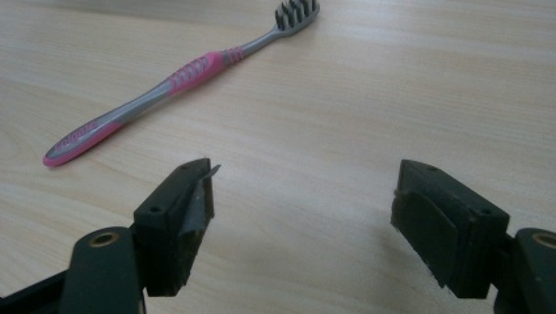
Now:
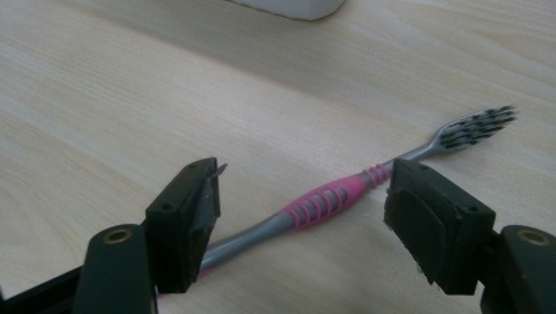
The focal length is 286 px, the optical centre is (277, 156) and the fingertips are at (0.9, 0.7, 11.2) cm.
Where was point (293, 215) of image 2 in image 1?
[173, 82]
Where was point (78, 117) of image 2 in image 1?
[34, 66]
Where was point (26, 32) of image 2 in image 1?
[4, 25]
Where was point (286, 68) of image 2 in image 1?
[181, 12]
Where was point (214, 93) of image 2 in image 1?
[132, 35]
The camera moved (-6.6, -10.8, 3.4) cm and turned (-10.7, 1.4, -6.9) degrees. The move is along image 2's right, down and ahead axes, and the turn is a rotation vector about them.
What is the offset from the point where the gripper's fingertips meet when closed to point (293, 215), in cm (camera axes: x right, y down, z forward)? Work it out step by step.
Match in image 1: (173, 82)
Lens distortion: small
Without the rotation = (173, 82) rotated by (10.7, -1.4, 6.9) degrees = (171, 7)
Disparity in y = 7 − 215 = -208 px
Pixels from centre = 7 − 156 = -149 px
Depth = (focal length × move down − pixels from centre × move ahead) / disparity = (286 × (-10.8) − (-149) × 3.4) / (-208) = (-3088.8 − (-506.6)) / (-208) = -2582.2 / (-208) = 12.4 cm
Right of the camera = (x − centre x) × depth / focal length = (293 − 277) × 12.4 / 286 = 0.7 cm
Down from the camera = (y − centre y) × depth / focal length = (215 − 156) × 12.4 / 286 = 2.6 cm
Offset = (right, down, depth) − fingertips = (0.7, 2.6, 12.4) − (0.9, 0.7, 11.2) = (-0.2, 1.9, 1.2) cm
If I closed now, would that point be between the fingertips? no
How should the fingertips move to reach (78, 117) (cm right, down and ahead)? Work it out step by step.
Match in image 1: (34, 66)
Lens distortion: small
Without the rotation = (34, 66) rotated by (10.7, -1.4, 6.9) degrees = (15, -34)
Disparity in y = -34 − 117 = -151 px
Pixels from centre = -34 − 156 = -190 px
Depth = (focal length × move down − pixels from centre × move ahead) / disparity = (286 × (-10.8) − (-190) × 3.4) / (-151) = (-3088.8 − (-646)) / (-151) = -2442.8 / (-151) = 16.2 cm
Right of the camera ≈ -11.4 cm
Down from the camera ≈ -2.3 cm
Offset = (right, down, depth) − fingertips = (-11.4, -2.3, 16.2) − (0.9, 0.7, 11.2) = (-12.3, -3.0, 5.0) cm
If I closed now, would that point be between the fingertips? no
